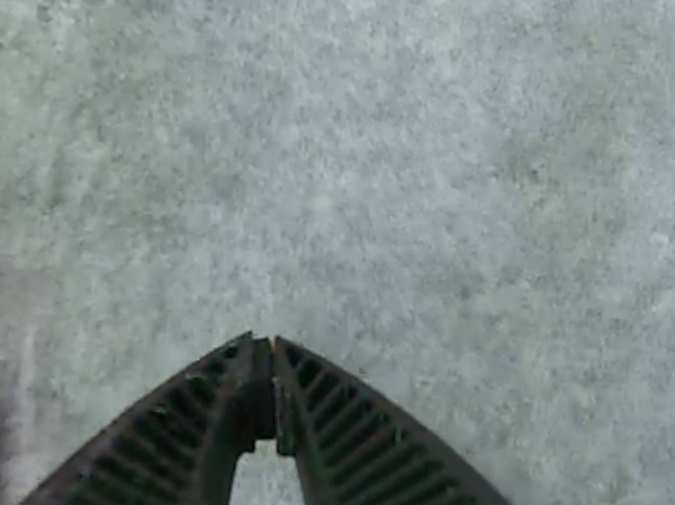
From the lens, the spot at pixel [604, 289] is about 18.4 centimeters away.
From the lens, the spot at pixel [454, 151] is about 18.1 centimeters away.
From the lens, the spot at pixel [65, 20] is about 16.7 centimeters away.
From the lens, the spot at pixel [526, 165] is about 18.5 centimeters away.
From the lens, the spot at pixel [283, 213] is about 17.0 centimeters away.
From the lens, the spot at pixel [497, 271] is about 17.9 centimeters away.
